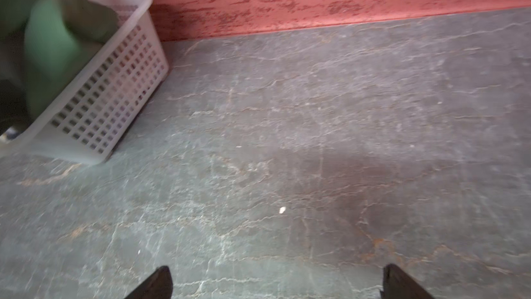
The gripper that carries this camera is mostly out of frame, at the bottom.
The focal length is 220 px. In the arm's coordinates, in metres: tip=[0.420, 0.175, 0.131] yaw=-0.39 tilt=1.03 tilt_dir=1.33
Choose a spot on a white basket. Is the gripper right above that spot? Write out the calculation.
White basket: pixel (81, 125)
Spot straight below the gripper: (308, 291)
Error right in the picture ≈ -0.257 m
Error up in the picture ≈ 0.165 m
Picture right, in the arm's axes = (cos(yaw), sin(yaw)) = (cos(-0.39), sin(-0.39)) = (0.925, -0.380)
Picture up, in the arm's axes = (-sin(yaw), cos(yaw)) = (0.380, 0.925)
Move = error right × picture right + error up × picture up = -0.257 × (0.925, -0.380) + 0.165 × (0.380, 0.925) = (-0.175, 0.250) m
New position = tip + move = (0.420, 0.175) + (-0.175, 0.250) = (0.245, 0.425) m
Distance to move = √((-0.175)² + 0.250²) = 0.305 m
Lined up (within 0.02 m)? 0.305 ≥ 0.02, so no
